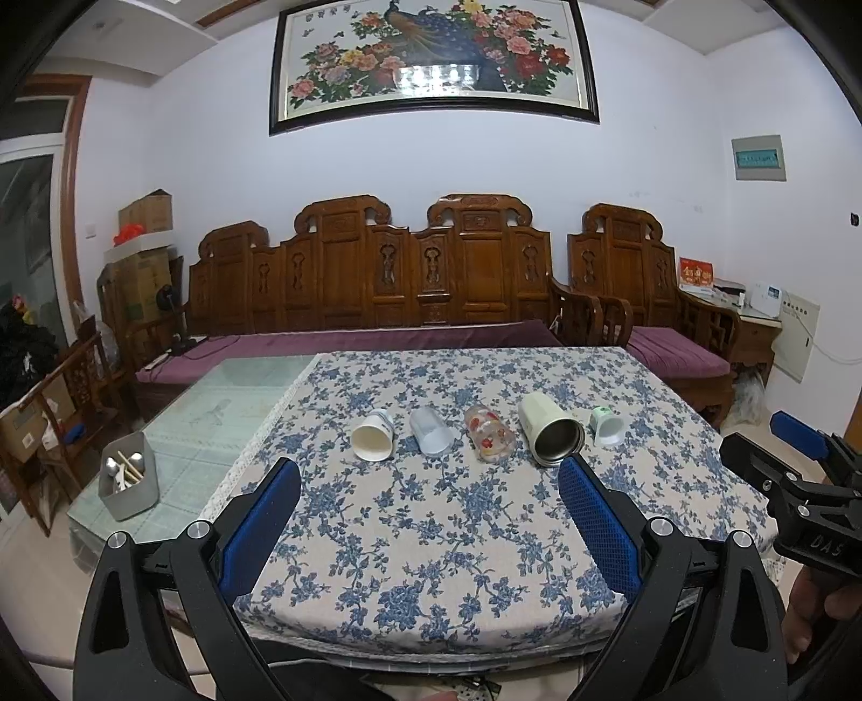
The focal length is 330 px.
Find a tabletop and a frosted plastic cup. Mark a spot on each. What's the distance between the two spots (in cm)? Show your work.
Tabletop: at (431, 539), depth ~ 39.0 cm
Frosted plastic cup: at (431, 431), depth ~ 55.5 cm
Difference across the image ~ 11.5 cm
Depth difference = 55.5 - 39.0 = 16.5 cm
Distance = sqrt(difference across the image**2 + depth difference**2) = sqrt(11.5**2 + 16.5**2) = 20.1 cm
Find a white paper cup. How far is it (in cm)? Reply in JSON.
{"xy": [372, 438], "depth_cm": 53.2}
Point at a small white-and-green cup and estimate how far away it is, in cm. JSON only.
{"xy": [607, 425], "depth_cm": 52.8}
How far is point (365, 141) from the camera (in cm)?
140.5
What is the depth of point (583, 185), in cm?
142.8
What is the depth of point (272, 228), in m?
1.59
